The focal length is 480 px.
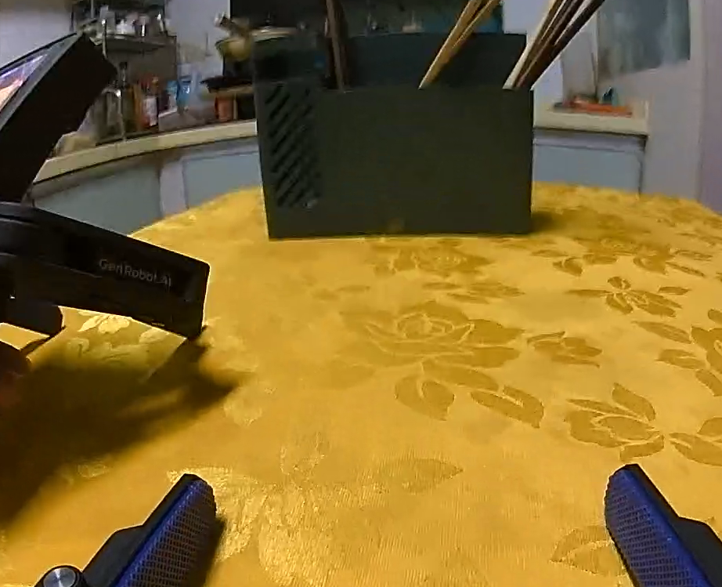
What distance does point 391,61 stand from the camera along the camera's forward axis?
1.180 ft

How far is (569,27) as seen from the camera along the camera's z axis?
0.29 meters

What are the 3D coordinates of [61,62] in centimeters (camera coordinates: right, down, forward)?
(-11.1, -8.7, 13.7)

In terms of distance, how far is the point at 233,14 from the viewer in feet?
4.59

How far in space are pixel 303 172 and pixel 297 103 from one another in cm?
5.4

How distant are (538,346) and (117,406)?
0.559ft

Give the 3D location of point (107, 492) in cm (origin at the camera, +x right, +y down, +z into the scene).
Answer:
(-7.8, 5.7, 12.2)

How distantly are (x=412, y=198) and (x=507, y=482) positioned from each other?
0.883 ft

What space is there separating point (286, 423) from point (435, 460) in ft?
0.17

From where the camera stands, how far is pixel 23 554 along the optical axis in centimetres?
9.6

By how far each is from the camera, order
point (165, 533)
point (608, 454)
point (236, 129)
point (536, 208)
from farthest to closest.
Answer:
point (236, 129) > point (536, 208) > point (608, 454) > point (165, 533)

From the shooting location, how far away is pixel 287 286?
28.0cm

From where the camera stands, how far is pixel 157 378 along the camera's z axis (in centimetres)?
18.6

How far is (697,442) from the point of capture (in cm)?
11.9

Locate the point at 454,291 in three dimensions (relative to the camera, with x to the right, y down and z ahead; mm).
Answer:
(49, -1, 251)

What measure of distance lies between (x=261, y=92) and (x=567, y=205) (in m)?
0.32

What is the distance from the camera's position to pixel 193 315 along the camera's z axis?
16.8 centimetres

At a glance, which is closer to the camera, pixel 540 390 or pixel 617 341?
pixel 540 390

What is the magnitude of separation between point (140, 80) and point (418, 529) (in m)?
1.72

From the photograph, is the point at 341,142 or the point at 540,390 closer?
the point at 540,390

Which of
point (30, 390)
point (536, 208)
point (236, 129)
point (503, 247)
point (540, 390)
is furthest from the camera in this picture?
point (236, 129)

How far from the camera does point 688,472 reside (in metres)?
0.11

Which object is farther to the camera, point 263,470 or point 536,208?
point 536,208
